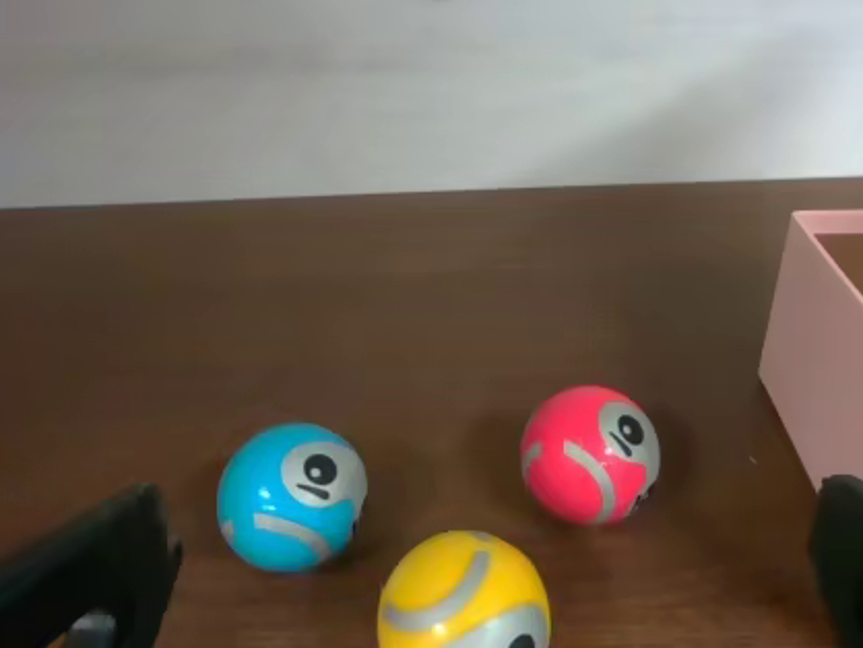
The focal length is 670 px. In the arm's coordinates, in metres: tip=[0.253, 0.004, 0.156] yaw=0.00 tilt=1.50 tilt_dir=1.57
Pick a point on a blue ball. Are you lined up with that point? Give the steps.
Blue ball: at (294, 486)
Going straight down, the gripper lands: below the image
Error right in the image ~ -0.079 m
Error up in the image ~ 0.113 m
Image right, in the arm's axes = (cos(yaw), sin(yaw)) = (cos(0.00), sin(0.00)) = (1.000, 0.000)
Image up, in the arm's axes = (-sin(yaw), cos(yaw)) = (0.000, 1.000)
Move = error right * image right + error up * image up = -0.079 * (1.000, 0.000) + 0.113 * (0.000, 1.000) = (-0.079, 0.113) m
Goal = tip + move = (0.253, 0.004) + (-0.079, 0.113) = (0.174, 0.117) m
Length of the move = sqrt((-0.079)**2 + 0.113**2) = 0.138 m
Lined up (within 0.02 m)? 0.138 >= 0.02, so no
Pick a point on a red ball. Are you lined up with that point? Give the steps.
Red ball: at (591, 455)
Going straight down, the gripper lands: below the image
Error right in the image ~ 0.034 m
Error up in the image ~ 0.131 m
Image right, in the arm's axes = (cos(yaw), sin(yaw)) = (cos(0.00), sin(0.00)) = (1.000, 0.000)
Image up, in the arm's axes = (-sin(yaw), cos(yaw)) = (0.000, 1.000)
Move = error right * image right + error up * image up = 0.034 * (1.000, 0.000) + 0.131 * (0.000, 1.000) = (0.034, 0.131) m
Goal = tip + move = (0.253, 0.004) + (0.034, 0.131) = (0.287, 0.135) m
Length of the move = sqrt(0.034**2 + 0.131**2) = 0.135 m
Lined up (within 0.02 m)? 0.135 >= 0.02, so no
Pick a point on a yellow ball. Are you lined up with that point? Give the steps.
Yellow ball: at (463, 599)
Going straight down, the gripper lands: below the image
Error right in the image ~ -0.013 m
Error up in the image ~ 0.064 m
Image right, in the arm's axes = (cos(yaw), sin(yaw)) = (cos(0.00), sin(0.00)) = (1.000, 0.000)
Image up, in the arm's axes = (-sin(yaw), cos(yaw)) = (0.000, 1.000)
Move = error right * image right + error up * image up = -0.013 * (1.000, 0.000) + 0.064 * (0.000, 1.000) = (-0.013, 0.064) m
Goal = tip + move = (0.253, 0.004) + (-0.013, 0.064) = (0.240, 0.068) m
Length of the move = sqrt((-0.013)**2 + 0.064**2) = 0.065 m
Lined up (within 0.02 m)? 0.065 >= 0.02, so no
